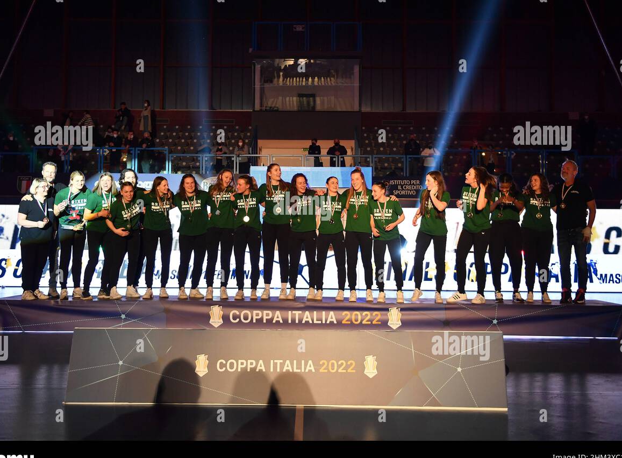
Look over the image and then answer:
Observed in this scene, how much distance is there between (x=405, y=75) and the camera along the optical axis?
2302 centimetres

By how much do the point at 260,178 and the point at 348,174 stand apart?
2199 mm

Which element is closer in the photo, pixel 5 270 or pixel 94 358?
pixel 94 358

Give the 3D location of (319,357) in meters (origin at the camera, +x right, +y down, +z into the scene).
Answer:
(0.07, 1.00, 4.68)

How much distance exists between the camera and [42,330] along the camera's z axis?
7830mm

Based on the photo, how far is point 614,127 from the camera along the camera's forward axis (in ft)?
73.0

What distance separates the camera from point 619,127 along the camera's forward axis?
73.1 feet

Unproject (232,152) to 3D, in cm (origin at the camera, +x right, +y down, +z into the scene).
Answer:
(-272, -266, 2083)

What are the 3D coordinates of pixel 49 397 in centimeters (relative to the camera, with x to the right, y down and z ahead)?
(-220, 142, 504)

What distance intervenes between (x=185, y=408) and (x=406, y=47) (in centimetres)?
2066

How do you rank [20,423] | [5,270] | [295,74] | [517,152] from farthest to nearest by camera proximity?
[295,74], [517,152], [5,270], [20,423]

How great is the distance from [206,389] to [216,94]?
19484 mm

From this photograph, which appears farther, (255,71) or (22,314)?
(255,71)

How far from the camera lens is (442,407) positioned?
4.65 m

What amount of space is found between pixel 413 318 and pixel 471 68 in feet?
57.4

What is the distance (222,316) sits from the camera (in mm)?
7644

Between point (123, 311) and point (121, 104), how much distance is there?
47.3 ft

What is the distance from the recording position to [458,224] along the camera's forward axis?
495 inches

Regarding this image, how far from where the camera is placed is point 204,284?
12.2m

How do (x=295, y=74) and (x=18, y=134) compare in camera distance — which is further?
(x=18, y=134)

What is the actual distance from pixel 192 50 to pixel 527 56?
1270cm

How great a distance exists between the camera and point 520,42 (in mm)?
22945

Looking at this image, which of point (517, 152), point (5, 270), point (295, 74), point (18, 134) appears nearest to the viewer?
point (5, 270)
